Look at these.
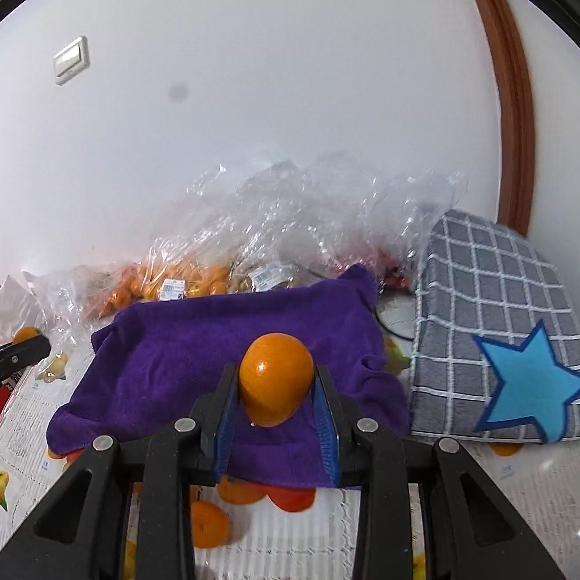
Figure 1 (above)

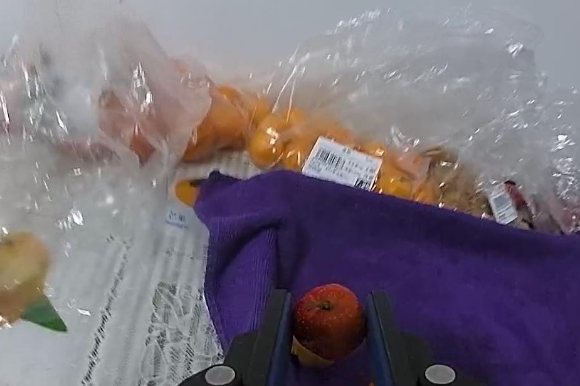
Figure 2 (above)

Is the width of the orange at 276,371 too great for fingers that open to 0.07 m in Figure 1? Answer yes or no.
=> no
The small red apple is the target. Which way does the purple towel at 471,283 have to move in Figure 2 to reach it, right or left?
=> left
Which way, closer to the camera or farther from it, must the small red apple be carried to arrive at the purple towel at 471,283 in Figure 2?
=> farther
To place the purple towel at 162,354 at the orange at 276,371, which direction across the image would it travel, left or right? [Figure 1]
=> right
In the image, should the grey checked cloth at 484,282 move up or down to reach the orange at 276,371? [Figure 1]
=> down
